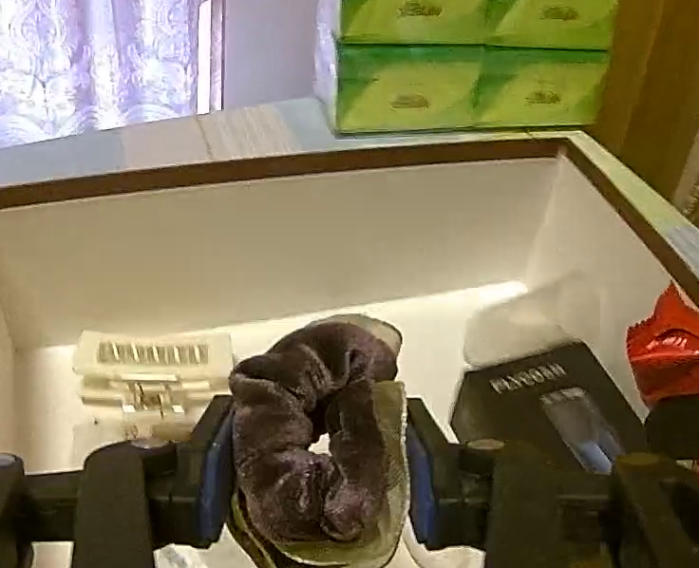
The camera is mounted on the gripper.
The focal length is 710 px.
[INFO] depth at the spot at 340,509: 13.0 centimetres
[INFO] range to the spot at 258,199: 36.9 centimetres
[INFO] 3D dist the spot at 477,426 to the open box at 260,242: 15.3 centimetres
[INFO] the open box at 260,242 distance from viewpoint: 38.8 centimetres
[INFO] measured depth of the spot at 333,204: 38.8 centimetres
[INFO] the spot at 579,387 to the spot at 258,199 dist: 19.8 centimetres
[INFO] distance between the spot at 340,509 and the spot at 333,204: 27.2 centimetres
